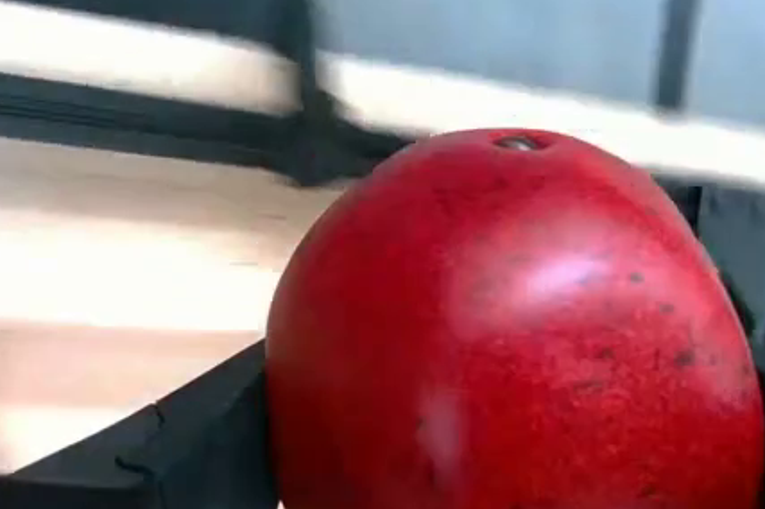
### Can you tell how far the red apple near <518, 355> is from the camera?
1. 6.5cm 2. 13.3cm
1. 6.5cm

